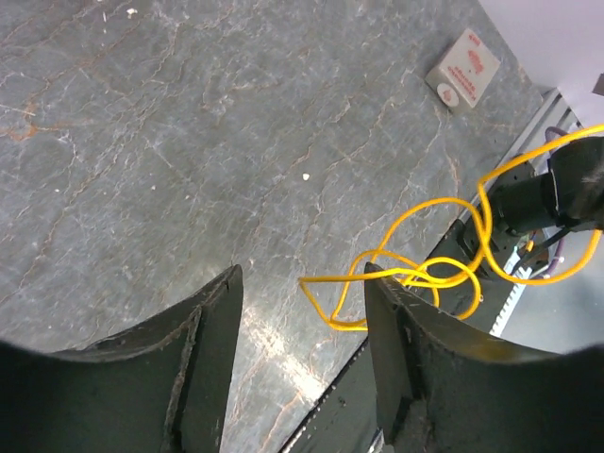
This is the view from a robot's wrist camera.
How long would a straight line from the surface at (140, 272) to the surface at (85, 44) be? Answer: 183 millimetres.
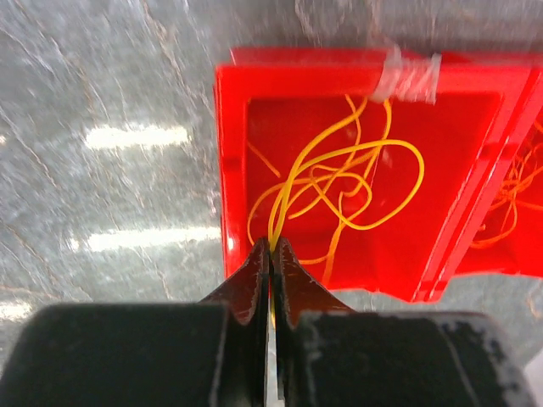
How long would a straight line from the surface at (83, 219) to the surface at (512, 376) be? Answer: 238 millimetres.
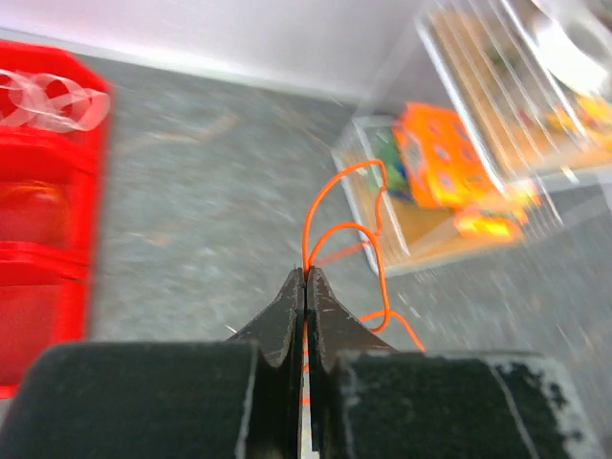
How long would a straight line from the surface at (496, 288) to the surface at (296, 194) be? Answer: 345 millimetres.
